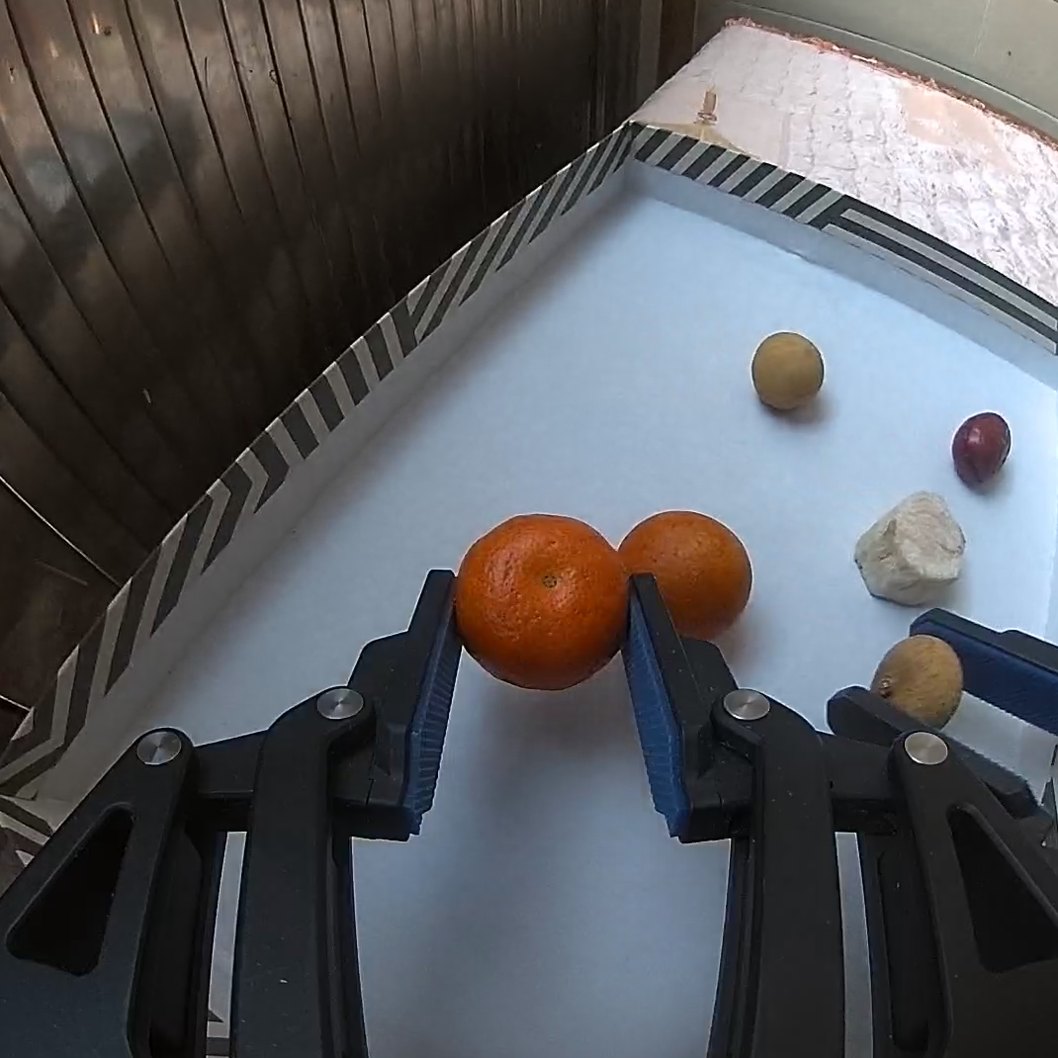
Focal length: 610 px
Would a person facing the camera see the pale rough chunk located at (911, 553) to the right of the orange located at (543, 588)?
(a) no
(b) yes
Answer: (a)
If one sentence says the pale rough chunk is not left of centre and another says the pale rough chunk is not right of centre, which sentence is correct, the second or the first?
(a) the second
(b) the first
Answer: (b)
